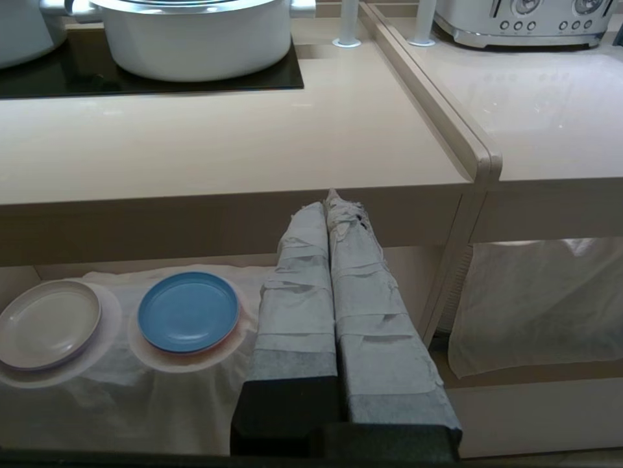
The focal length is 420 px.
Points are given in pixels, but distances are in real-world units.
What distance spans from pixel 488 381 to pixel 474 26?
690mm

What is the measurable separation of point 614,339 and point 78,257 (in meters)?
1.013

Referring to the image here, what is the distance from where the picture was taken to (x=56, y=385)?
0.718 m

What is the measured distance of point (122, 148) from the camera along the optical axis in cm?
51.8

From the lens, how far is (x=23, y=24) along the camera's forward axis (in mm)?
678

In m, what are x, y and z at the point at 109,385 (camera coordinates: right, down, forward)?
(-0.367, 0.276, 0.736)

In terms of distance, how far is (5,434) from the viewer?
2.452 feet

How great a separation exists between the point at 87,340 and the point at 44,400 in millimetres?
121

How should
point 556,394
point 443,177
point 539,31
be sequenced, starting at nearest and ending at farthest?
1. point 443,177
2. point 539,31
3. point 556,394

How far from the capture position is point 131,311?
836mm

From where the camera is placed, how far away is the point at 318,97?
640 millimetres

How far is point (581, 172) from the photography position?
50.3cm

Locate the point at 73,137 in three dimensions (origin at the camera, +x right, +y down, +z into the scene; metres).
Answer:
(-0.315, -0.127, 0.535)

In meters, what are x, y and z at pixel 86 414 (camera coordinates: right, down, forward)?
(-0.405, 0.324, 0.724)

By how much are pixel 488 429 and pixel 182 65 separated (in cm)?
98.8

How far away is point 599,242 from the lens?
0.745 m

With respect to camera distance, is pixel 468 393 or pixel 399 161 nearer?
pixel 399 161

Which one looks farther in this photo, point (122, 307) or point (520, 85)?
point (122, 307)

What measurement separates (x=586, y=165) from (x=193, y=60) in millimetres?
557

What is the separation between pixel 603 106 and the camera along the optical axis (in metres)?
0.646

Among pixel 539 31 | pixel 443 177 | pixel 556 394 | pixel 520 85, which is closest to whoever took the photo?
pixel 443 177

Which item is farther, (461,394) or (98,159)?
(461,394)

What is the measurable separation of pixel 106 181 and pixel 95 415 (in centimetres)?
49.4
